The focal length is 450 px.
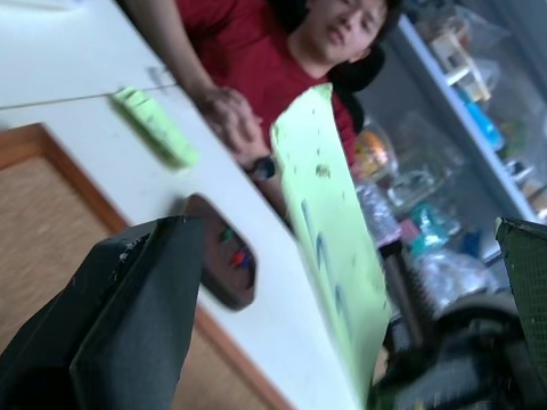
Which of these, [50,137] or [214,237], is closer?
[50,137]

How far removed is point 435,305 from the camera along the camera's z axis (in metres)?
0.159

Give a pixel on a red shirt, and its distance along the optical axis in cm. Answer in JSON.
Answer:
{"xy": [242, 52], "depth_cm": 89.0}

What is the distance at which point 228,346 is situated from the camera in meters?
0.312

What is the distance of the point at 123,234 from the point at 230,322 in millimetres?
278

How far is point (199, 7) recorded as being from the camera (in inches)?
34.24

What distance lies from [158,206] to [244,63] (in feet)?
1.919

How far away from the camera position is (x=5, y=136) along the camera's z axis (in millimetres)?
250

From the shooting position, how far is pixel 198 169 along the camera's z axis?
501 millimetres

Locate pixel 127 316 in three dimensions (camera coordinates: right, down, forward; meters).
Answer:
(-0.020, 0.015, 0.062)

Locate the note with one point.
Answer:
(328, 240)

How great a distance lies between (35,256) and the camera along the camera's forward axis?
0.219 meters

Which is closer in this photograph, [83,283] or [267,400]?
[83,283]

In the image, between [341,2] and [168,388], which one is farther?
[341,2]

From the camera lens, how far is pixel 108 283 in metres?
0.066

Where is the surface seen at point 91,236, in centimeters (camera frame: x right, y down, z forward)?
(-10.4, 1.8, 26.3)

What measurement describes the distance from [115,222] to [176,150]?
0.594 feet

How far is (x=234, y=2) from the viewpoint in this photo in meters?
0.892

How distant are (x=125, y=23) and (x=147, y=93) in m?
0.175
